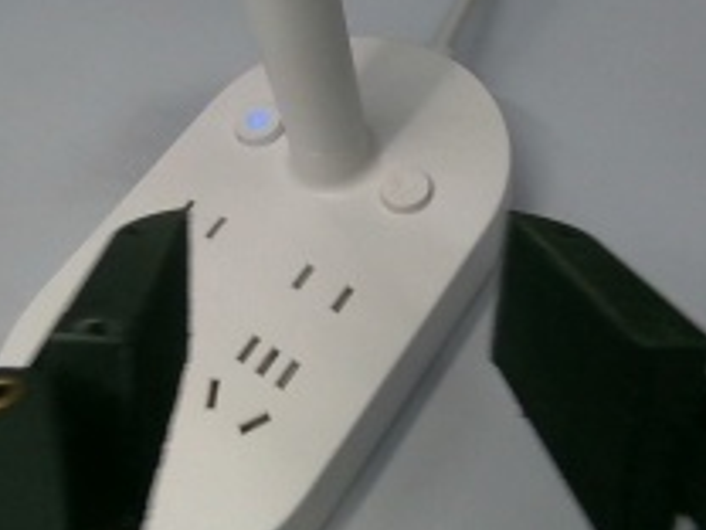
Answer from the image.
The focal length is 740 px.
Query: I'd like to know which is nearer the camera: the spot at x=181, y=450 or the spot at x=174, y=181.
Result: spot at x=181, y=450
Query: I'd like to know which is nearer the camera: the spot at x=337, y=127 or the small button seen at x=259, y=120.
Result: spot at x=337, y=127
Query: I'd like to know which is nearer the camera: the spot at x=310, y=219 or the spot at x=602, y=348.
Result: spot at x=602, y=348
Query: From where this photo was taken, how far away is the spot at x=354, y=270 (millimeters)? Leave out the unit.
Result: 196
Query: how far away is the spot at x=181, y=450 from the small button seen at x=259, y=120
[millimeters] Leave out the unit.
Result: 101
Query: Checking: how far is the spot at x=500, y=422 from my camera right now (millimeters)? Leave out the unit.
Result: 203
